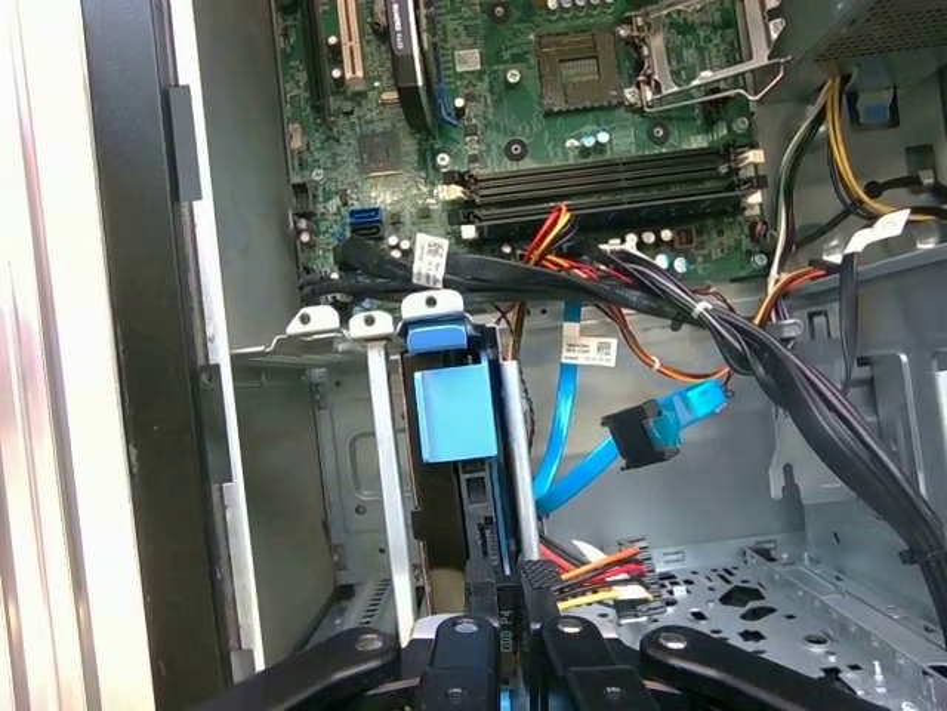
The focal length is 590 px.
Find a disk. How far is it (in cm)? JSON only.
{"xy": [452, 415], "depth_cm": 16.6}
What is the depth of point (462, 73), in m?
0.309
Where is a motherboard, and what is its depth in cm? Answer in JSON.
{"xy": [592, 89], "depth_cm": 30.5}
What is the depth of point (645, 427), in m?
0.202
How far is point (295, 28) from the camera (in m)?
0.311
